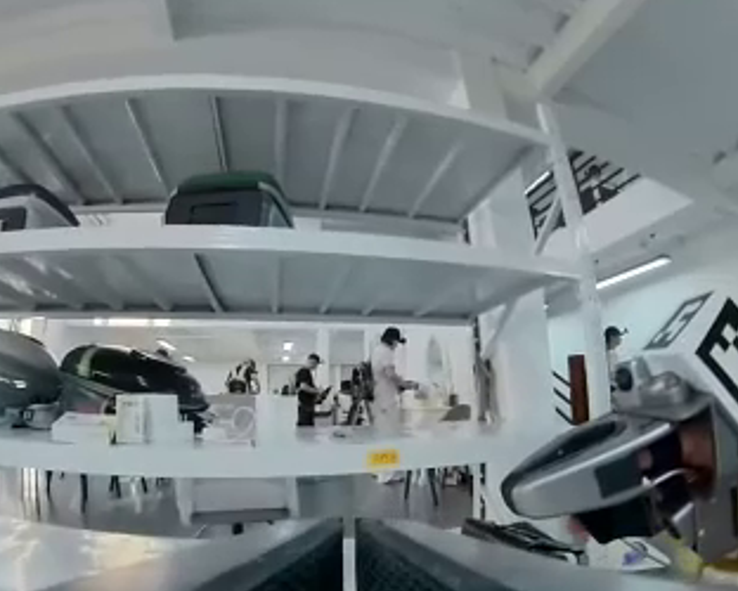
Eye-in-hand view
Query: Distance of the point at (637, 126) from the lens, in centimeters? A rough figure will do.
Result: Approx. 217cm
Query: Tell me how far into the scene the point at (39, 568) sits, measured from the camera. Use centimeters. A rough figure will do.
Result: Approx. 54cm
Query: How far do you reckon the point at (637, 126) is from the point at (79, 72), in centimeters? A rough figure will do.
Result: Approx. 335cm
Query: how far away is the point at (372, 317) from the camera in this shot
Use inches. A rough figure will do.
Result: Approx. 52in
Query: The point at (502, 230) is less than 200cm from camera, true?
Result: Yes
